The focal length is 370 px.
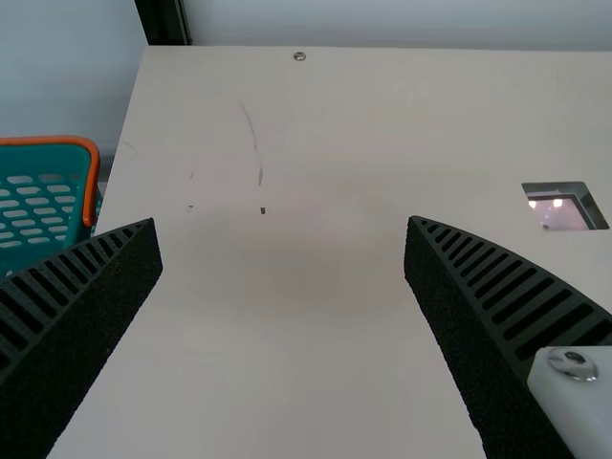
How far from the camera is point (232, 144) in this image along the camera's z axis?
0.337m

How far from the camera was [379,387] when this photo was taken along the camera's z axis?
23.7cm

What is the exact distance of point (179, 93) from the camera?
36.9cm

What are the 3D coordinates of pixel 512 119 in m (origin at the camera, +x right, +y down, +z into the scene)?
(0.210, -0.107, 0.378)

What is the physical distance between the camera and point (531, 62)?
0.430 meters

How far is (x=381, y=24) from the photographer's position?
45.3 centimetres

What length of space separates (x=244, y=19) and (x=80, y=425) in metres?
0.424

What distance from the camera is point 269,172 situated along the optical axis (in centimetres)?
32.3

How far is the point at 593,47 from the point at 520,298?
0.588 meters

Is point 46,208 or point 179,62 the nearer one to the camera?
point 179,62

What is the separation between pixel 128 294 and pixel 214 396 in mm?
147

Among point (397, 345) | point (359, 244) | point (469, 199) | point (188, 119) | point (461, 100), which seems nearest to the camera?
point (397, 345)

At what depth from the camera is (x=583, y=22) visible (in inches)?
18.41

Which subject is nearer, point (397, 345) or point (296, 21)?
point (397, 345)

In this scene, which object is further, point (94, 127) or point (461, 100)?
point (94, 127)

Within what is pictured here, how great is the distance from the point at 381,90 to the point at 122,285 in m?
0.349

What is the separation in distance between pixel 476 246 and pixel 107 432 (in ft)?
0.755

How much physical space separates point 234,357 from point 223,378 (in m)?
0.014

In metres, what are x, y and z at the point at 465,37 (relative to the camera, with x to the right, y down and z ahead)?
(0.203, -0.238, 0.472)

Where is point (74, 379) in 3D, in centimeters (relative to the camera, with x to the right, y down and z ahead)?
(-5.3, 3.6, 8.4)

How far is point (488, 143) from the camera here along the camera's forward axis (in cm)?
35.7

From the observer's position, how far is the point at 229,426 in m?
0.221

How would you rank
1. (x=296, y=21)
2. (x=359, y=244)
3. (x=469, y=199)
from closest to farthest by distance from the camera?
(x=359, y=244) < (x=469, y=199) < (x=296, y=21)
